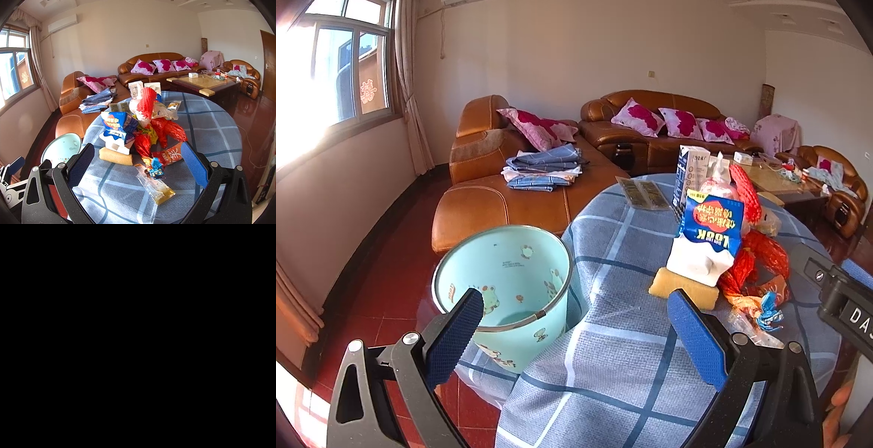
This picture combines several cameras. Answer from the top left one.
Q: Measure pixel (x=112, y=56) to the coffee table at pixel (x=203, y=82), straight line. Measure in metres. A rough figure will do.
A: 2.23 meters.
Q: Measure the yellow sponge at pixel (x=115, y=156) to the red packet at pixel (x=168, y=155), straight line. Measure in metres. A rough figure will do.
A: 0.13 meters.
Q: Measure the blue snack bag at pixel (x=119, y=126) to pixel (x=71, y=103), straight line. Measure in metres. A rough figure will do.
A: 1.24 meters.
